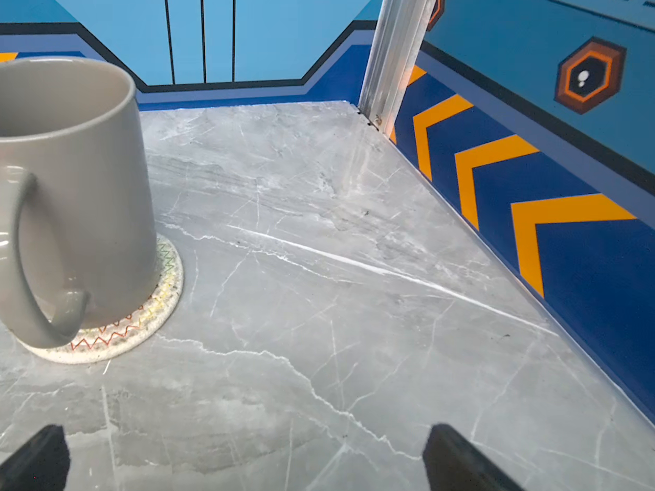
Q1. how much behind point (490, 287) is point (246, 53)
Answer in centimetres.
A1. 12.4

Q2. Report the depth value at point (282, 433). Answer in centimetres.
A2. 17.8

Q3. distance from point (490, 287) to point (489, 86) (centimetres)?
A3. 19.6

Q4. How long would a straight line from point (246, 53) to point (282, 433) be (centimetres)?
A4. 38.8

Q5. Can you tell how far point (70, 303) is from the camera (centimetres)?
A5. 15.2

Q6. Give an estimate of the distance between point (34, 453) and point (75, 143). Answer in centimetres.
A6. 9.8

